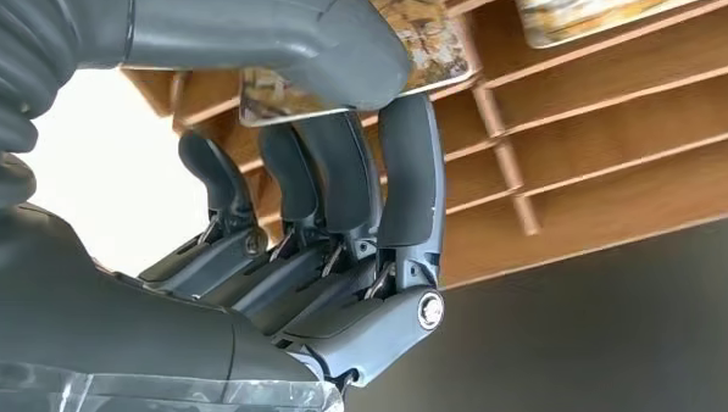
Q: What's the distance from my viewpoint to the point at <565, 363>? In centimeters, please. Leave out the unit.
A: 24.4
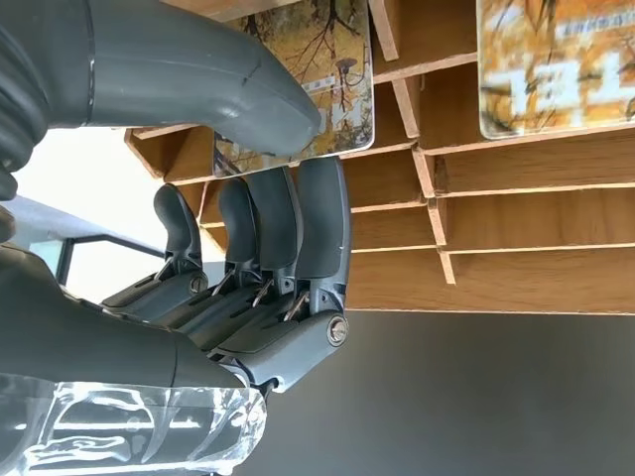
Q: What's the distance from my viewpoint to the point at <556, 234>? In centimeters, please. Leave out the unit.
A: 15.7
